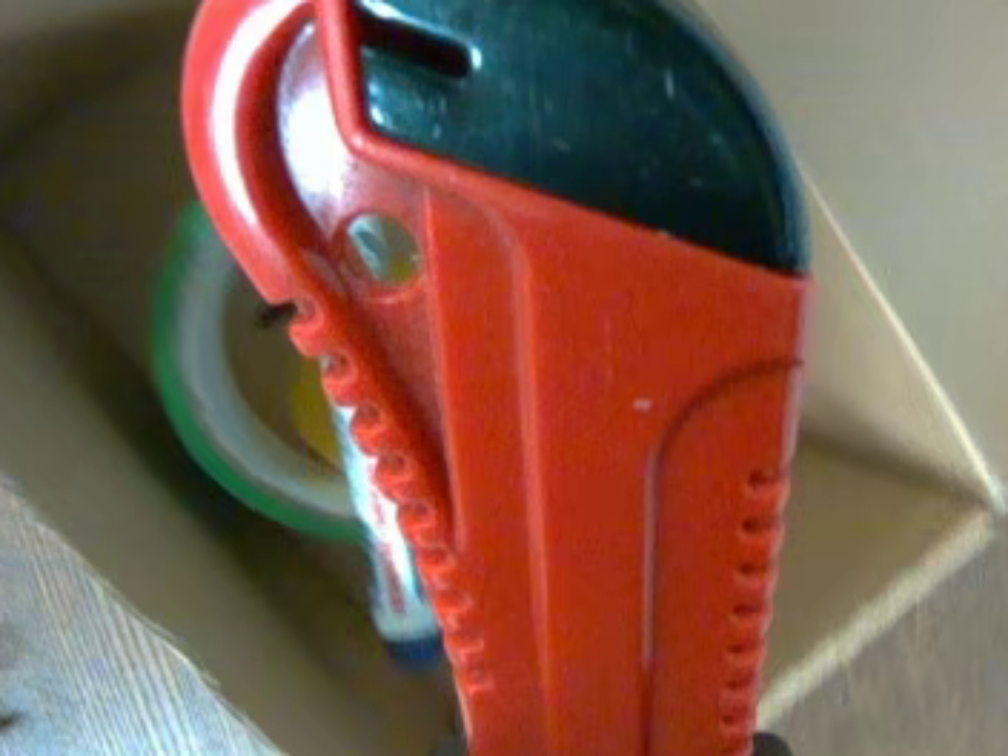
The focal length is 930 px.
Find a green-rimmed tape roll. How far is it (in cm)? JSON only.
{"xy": [273, 473], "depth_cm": 20.3}
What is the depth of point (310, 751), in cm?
16.9
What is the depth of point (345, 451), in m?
0.21
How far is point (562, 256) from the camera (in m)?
0.06
